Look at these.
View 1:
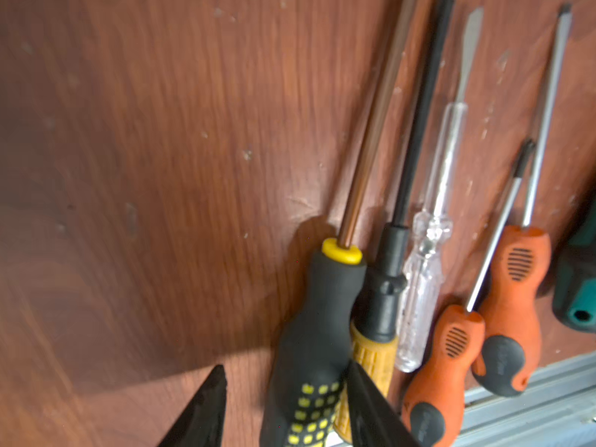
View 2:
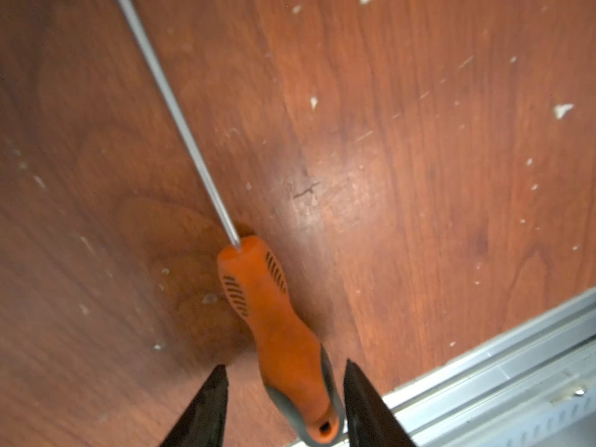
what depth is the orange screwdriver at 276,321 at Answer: 3.4 inches
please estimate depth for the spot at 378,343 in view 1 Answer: 3.8 inches
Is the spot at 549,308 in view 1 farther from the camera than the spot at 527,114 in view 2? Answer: Yep
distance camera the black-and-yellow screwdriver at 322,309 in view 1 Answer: 3.5 inches
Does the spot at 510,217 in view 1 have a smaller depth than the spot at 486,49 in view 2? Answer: Nope
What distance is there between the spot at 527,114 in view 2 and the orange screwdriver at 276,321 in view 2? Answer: 4.6 inches
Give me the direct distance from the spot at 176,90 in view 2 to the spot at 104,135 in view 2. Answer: 0.9 inches
